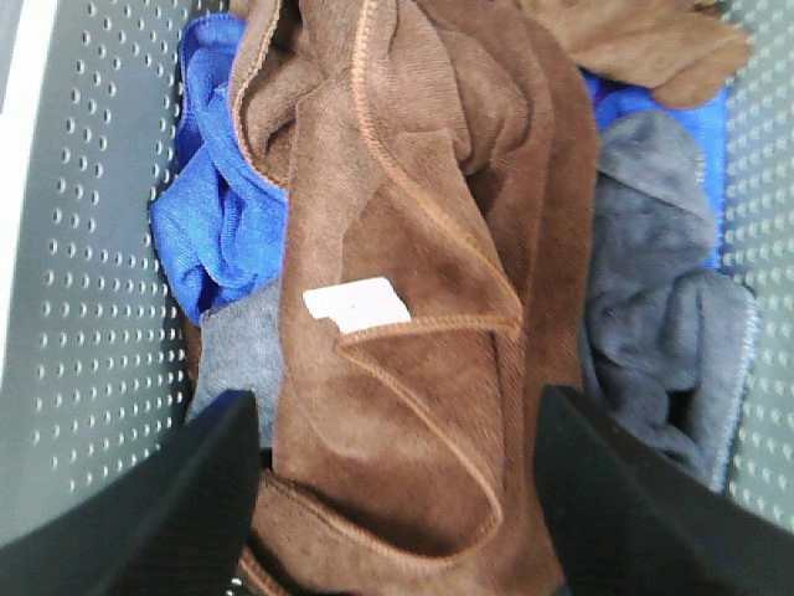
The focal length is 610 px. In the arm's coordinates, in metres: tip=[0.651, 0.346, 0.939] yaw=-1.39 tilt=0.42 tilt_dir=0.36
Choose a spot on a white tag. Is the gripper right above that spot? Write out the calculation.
White tag: pixel (367, 303)
Where the gripper would land: (411, 370)
Gap right in the image ≈ -0.015 m
Gap up in the image ≈ 0.025 m
Image right, in the arm's axes = (cos(yaw), sin(yaw)) = (cos(-1.39), sin(-1.39)) = (0.180, -0.984)
Image up, in the arm's axes = (-sin(yaw), cos(yaw)) = (0.984, 0.180)
Move = gap right × image right + gap up × image up = -0.015 × (0.180, -0.984) + 0.025 × (0.984, 0.180) = (0.022, 0.019) m
Target = tip + move = (0.651, 0.346) + (0.022, 0.019) = (0.673, 0.365) m
Length of the move = √(0.022² + 0.019²) = 0.029 m
Lined up (within 0.02 m)? 0.029 ≥ 0.02, so no
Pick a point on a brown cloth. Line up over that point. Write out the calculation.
Brown cloth: pixel (423, 129)
Where the gripper would land: (411, 370)
Gap right in the image ≈ 0.004 m
Gap up in the image ≈ 0.093 m
Image right, in the arm's axes = (cos(yaw), sin(yaw)) = (cos(-1.39), sin(-1.39)) = (0.180, -0.984)
Image up, in the arm's axes = (-sin(yaw), cos(yaw)) = (0.984, 0.180)
Move = gap right × image right + gap up × image up = 0.004 × (0.180, -0.984) + 0.093 × (0.984, 0.180) = (0.092, 0.013) m
Target = tip + move = (0.651, 0.346) + (0.092, 0.013) = (0.743, 0.359) m
Length of the move = √(0.092² + 0.013²) = 0.093 m
Already lined up (within 0.02 m)? 0.093 ≥ 0.02, so no
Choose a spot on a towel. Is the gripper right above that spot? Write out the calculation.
Towel: pixel (615, 102)
Where the gripper would land: (411, 370)
Gap right in the image ≈ 0.094 m
Gap up in the image ≈ 0.121 m
Image right, in the arm's axes = (cos(yaw), sin(yaw)) = (cos(-1.39), sin(-1.39)) = (0.180, -0.984)
Image up, in the arm's axes = (-sin(yaw), cos(yaw)) = (0.984, 0.180)
Move = gap right × image right + gap up × image up = 0.094 × (0.180, -0.984) + 0.121 × (0.984, 0.180) = (0.136, -0.071) m
Target = tip + move = (0.651, 0.346) + (0.136, -0.071) = (0.787, 0.275) m
Length of the move = √(0.136² + (-0.071)²) = 0.153 m
Lined up (within 0.02 m)? 0.153 ≥ 0.02, so no
